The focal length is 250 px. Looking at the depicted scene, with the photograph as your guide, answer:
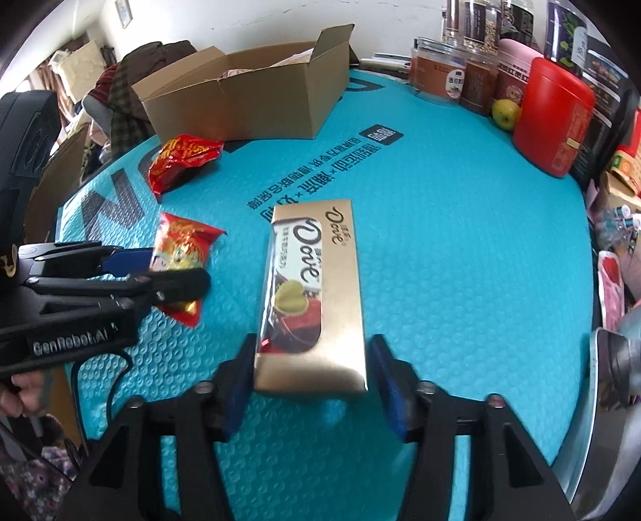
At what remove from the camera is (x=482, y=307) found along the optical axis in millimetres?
128

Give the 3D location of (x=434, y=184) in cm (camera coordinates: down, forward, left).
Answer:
(-7.7, 18.6, -10.2)

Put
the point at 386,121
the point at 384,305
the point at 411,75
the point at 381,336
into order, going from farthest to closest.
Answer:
the point at 411,75
the point at 386,121
the point at 384,305
the point at 381,336

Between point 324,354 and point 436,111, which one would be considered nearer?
point 324,354

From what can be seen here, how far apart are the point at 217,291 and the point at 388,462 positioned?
14.1cm

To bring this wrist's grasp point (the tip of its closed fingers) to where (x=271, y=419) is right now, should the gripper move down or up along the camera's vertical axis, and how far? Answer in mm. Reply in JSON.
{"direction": "down", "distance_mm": 38}

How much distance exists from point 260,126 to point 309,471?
29.4cm

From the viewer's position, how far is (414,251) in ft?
0.501

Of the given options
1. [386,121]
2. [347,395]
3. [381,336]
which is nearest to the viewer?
[347,395]

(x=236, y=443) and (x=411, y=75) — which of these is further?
(x=411, y=75)

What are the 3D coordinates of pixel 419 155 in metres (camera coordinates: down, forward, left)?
(-0.116, 0.208, -0.101)

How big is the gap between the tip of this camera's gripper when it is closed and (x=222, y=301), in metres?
0.065

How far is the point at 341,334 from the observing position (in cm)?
9.3

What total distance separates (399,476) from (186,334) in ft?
0.482

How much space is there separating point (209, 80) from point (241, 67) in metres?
0.261

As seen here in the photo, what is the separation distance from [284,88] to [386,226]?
0.534ft

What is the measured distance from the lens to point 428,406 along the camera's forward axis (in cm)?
6.7

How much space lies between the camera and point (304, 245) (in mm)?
117

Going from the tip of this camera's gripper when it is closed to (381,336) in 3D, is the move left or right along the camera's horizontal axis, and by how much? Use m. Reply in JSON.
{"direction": "right", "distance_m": 0.030}

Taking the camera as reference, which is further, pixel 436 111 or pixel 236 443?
pixel 436 111

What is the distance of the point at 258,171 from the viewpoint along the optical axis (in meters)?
0.211

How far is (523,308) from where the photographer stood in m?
0.123

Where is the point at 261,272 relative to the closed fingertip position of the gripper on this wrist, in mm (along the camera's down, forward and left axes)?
(-37, 26, 36)

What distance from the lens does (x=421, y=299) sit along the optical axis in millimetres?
136

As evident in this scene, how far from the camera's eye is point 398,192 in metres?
0.182

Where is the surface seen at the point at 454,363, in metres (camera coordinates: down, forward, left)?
(0.050, 0.114, -0.076)
